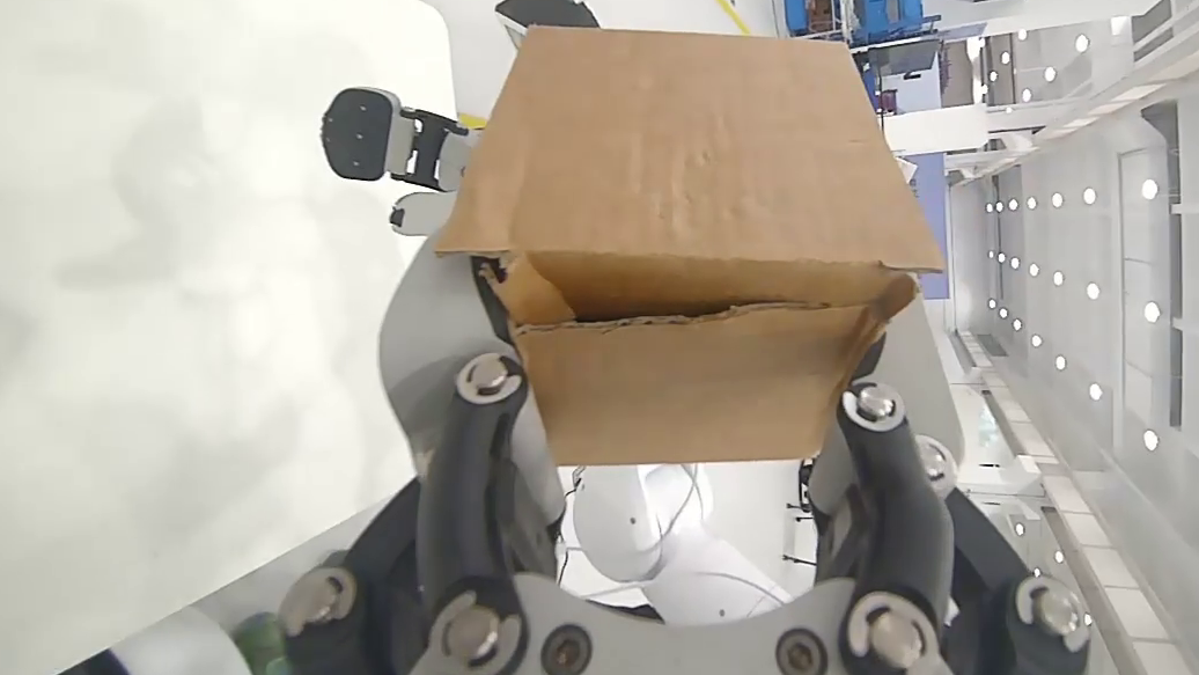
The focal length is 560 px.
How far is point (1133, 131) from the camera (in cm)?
633.2
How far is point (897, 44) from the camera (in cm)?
685.2
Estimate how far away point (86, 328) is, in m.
0.38
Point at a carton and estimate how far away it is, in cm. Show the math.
Location: (679, 183)
Edges: (434, 244), (938, 254)
Apparent size = sqrt((938 - 434)^2 + (254 - 244)^2) = 504 px
True size: about 8.7 cm
Depth = focal length * true size / apparent size = 560 * 8.7 / 504 = 9.7 cm
